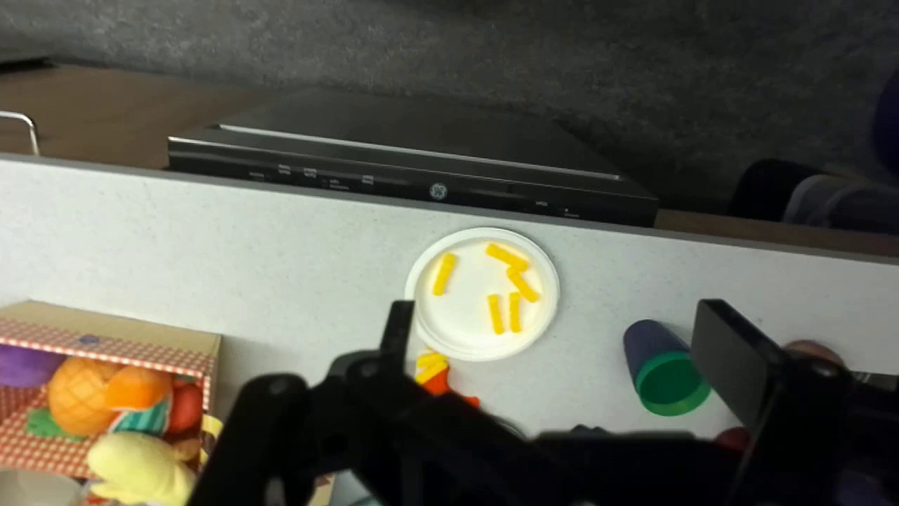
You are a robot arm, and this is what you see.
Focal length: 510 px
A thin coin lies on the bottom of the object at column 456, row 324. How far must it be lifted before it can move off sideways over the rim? 1 centimetre.
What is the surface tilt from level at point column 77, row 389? 30 deg.
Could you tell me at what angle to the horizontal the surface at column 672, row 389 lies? 8 deg.
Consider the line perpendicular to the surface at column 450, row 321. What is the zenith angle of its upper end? 4 deg.
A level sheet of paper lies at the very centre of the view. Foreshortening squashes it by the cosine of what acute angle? 24 deg.
